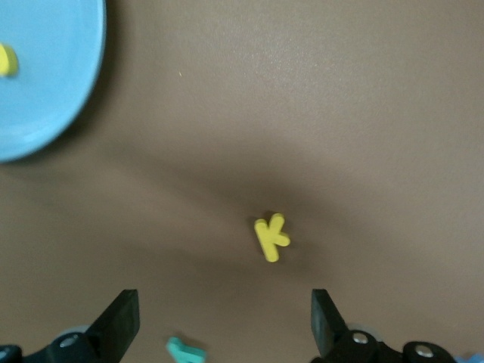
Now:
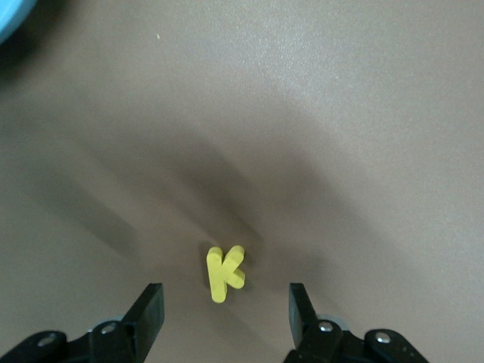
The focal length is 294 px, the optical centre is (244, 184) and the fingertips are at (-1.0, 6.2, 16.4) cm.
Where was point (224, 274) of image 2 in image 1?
[271, 237]
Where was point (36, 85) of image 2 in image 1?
[102, 134]
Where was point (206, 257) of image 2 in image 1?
[254, 227]
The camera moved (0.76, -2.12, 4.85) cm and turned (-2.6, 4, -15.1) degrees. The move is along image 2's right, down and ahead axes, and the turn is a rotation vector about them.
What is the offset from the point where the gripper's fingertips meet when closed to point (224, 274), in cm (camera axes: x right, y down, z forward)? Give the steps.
In image 1: (271, 237)
Lens distortion: small
Corrected for the turn = (271, 237) rotated by (2.6, -4, 15.1) degrees = (238, 226)
Shift in y = 226 - 274 = -48 px
Pixels from centre = 226 - 184 = 42 px
Depth = (focal length * move down - pixels from centre * move ahead) / shift = (294 * (-2.12) - 42 * 4.85) / (-48) = (-623.28 - 203.7) / (-48) = -826.98 / (-48) = 17.2 cm
Right of the camera = (x - centre x) * depth / focal length = (224 - 244) * 17.2 / 294 = -1.2 cm
Down from the camera = (y - centre y) * depth / focal length = (274 - 184) * 17.2 / 294 = 5.3 cm
Offset = (right, down, depth) - fingertips = (-1.2, 5.3, 17.2) - (-1.0, 6.2, 16.4) = (-0.2, -0.9, 0.8) cm
Between the fingers? maybe
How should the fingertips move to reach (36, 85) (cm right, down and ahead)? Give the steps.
In image 1: (102, 134)
Lens distortion: small
Corrected for the turn = (102, 134) rotated by (2.6, -4, 15.1) degrees = (95, 78)
Shift in x = 95 - 36 = 59 px
Pixels from centre = 95 - 244 = -149 px
Depth = (focal length * move right - pixels from centre * move ahead) / shift = (294 * 0.76 - (-149) * 4.85) / 59 = (223.44 - (-722.65)) / 59 = 946.09 / 59 = 16.0 cm
Right of the camera = (x - centre x) * depth / focal length = (36 - 244) * 16.0 / 294 = -11.3 cm
Down from the camera = (y - centre y) * depth / focal length = (85 - 184) * 16.0 / 294 = -5.4 cm
Offset = (right, down, depth) - fingertips = (-11.3, -5.4, 16.0) - (-1.0, 6.2, 16.4) = (-10.3, -11.6, -0.4) cm
Between the fingers? no
